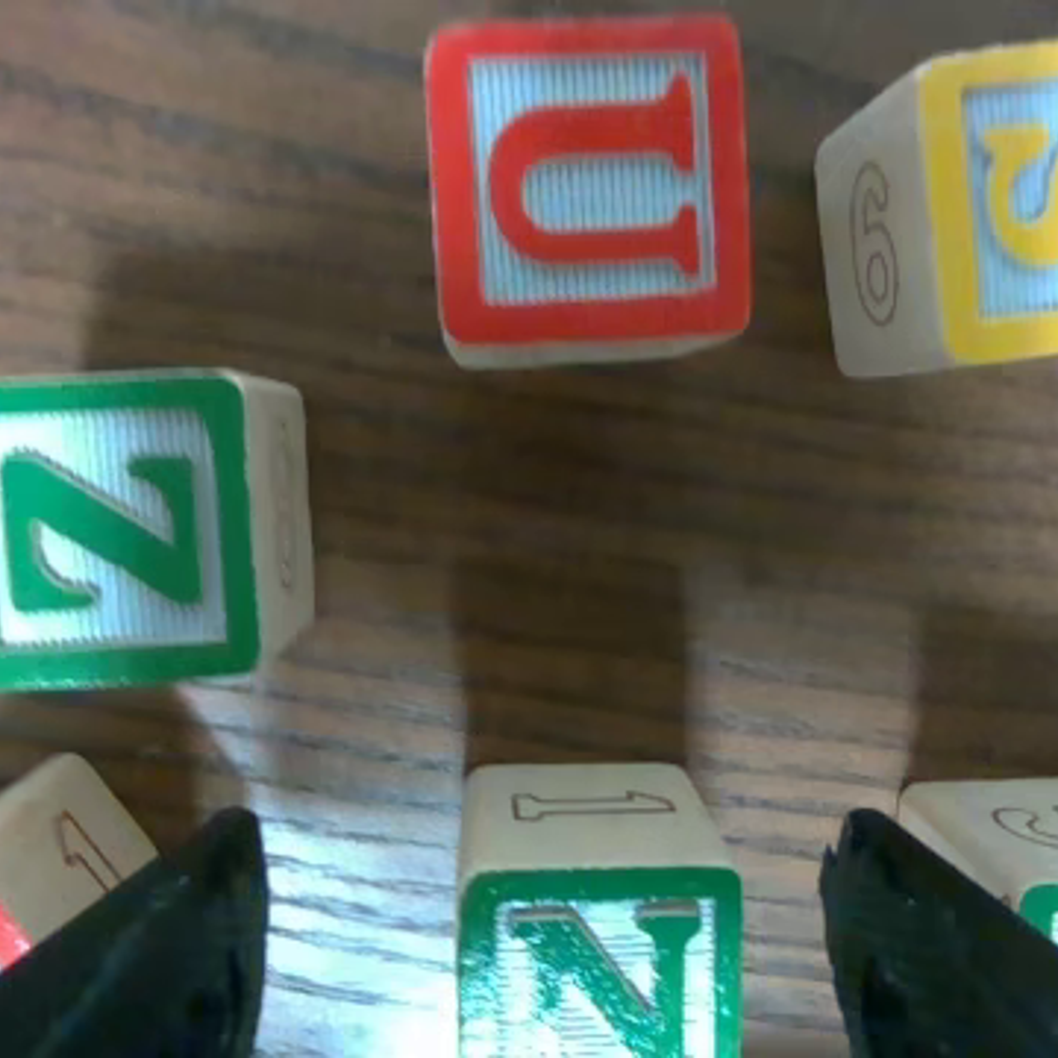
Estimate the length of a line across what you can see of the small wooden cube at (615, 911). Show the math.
Real size ≈ 2.9 cm
Endpoints: (459, 911), (742, 911)
Size in the image = 742 - 459 = 283 px
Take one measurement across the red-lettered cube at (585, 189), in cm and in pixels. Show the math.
Real size ≈ 3.0 cm
Endpoints: (433, 198), (744, 180)
Size in the image = √((744 - 433)² + (198 - 180)²) = 312 px
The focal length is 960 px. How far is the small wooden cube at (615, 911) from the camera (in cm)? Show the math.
Distance = focal length · real size / size in the image = 960 · 2.9 / 283 = 9.8 cm
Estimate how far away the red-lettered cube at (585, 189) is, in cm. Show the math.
Distance = focal length · real size / size in the image = 960 · 3.0 / 312 = 9.2 cm
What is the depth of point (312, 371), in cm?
12.0
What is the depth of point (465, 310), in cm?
9.1
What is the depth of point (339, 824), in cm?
12.6
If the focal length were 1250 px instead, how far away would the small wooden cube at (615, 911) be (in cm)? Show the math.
Distance = focal length · real size / size in the image = 1250 · 2.9 / 283 = 12.8 cm
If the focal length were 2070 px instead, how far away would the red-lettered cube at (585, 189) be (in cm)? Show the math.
Distance = focal length · real size / size in the image = 2070 · 3.0 / 312 = 19.9 cm
